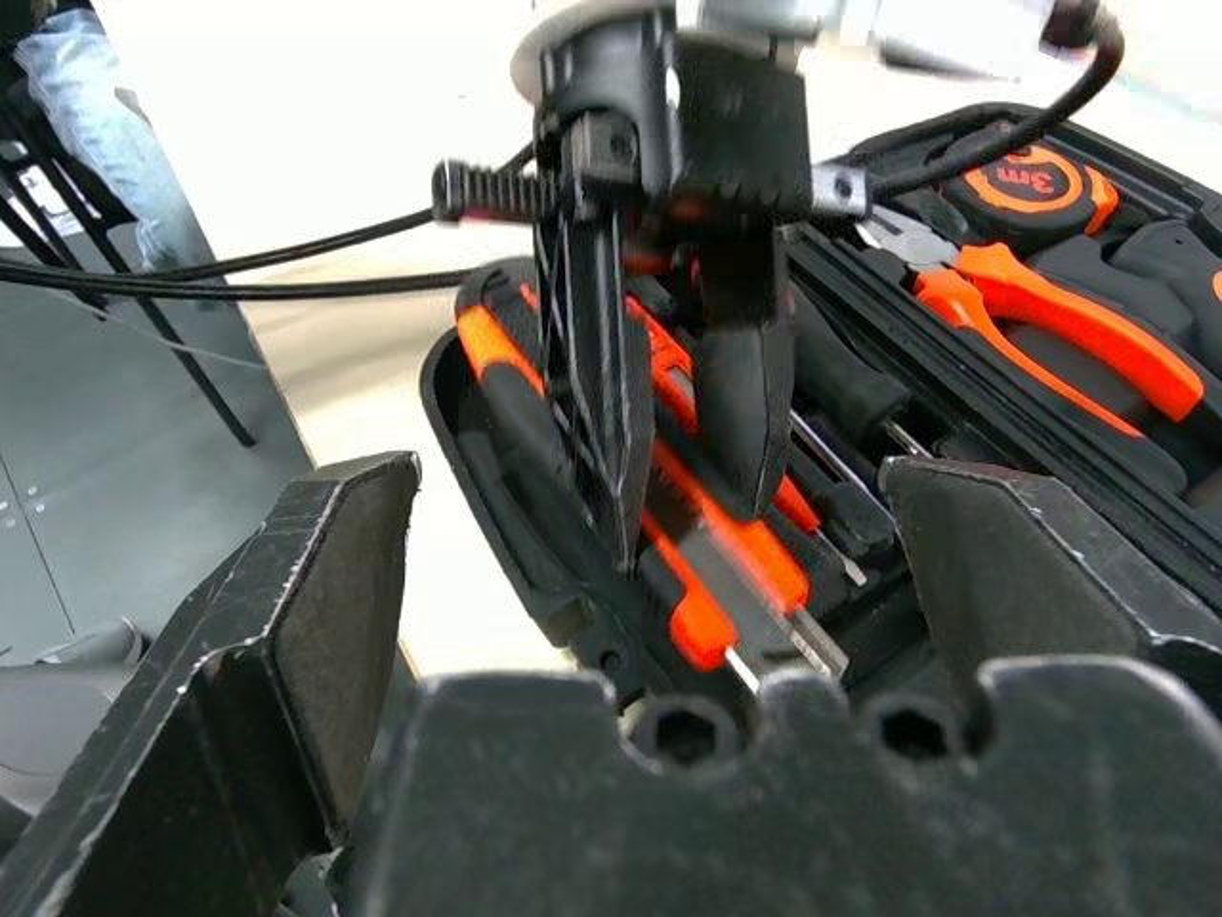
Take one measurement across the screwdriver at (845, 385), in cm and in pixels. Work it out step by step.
True size ≈ 1.9 cm
Edges: (822, 410), (866, 364)
Size in the image = √((866 - 822)² + (410 - 364)²) = 64 px
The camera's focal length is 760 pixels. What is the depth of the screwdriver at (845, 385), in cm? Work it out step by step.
Depth = focal length × true size / size in the image = 760 × 1.9 / 64 = 22.6 cm
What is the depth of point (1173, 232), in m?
0.27
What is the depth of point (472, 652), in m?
0.20
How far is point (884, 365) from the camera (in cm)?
23.8
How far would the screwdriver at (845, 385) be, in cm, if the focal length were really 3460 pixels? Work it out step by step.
Depth = focal length × true size / size in the image = 3460 × 1.9 / 64 = 102.7 cm
